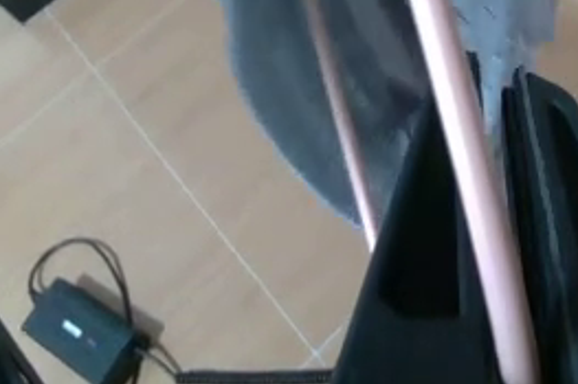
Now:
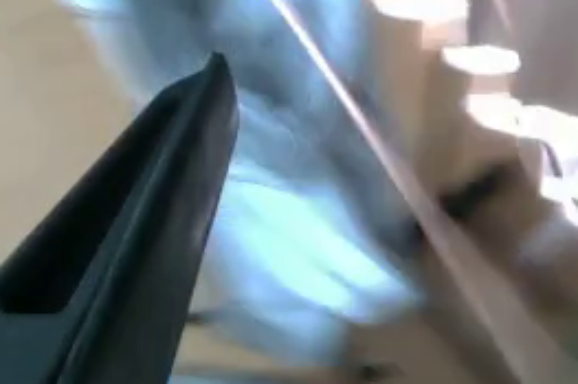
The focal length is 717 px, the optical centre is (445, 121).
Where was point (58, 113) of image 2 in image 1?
[214, 168]
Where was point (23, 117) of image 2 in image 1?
[184, 181]
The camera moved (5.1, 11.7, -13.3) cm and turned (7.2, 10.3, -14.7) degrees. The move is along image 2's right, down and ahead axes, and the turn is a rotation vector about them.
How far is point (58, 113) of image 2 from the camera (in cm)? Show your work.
Match in image 1: (214, 168)
Lens distortion: small
Corrected for the turn = (214, 168) rotated by (-7.2, -10.3, 14.7) degrees = (42, 183)
Disparity in y = 183 - 113 = 70 px
Pixels from centre = 183 - 121 = 62 px
Depth = (focal length * move down - pixels from centre * move ahead) / disparity = (717 * 11.7 - 62 * (-13.3)) / 70 = (8388.9 - (-824.6)) / 70 = 9213.5 / 70 = 131.6 cm
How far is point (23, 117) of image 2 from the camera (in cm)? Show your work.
Match in image 1: (184, 181)
Lens distortion: small
Corrected for the turn = (184, 181) rotated by (-7.2, -10.3, 14.7) degrees = (3, 188)
Disparity in y = 188 - 117 = 71 px
Pixels from centre = 188 - 121 = 67 px
Depth = (focal length * move down - pixels from centre * move ahead) / disparity = (717 * 11.7 - 67 * (-13.3)) / 71 = (8388.9 - (-891.1)) / 71 = 9280 / 71 = 130.7 cm
